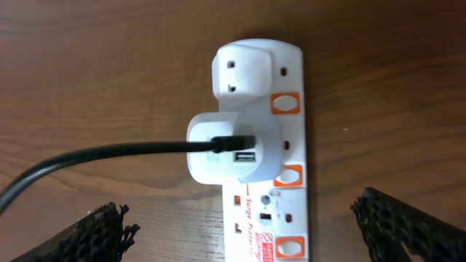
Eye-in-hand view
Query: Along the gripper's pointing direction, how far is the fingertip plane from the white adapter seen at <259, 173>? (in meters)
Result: The white adapter seen at <259, 173>: 0.054 meters.
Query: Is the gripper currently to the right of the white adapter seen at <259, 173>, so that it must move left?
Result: no
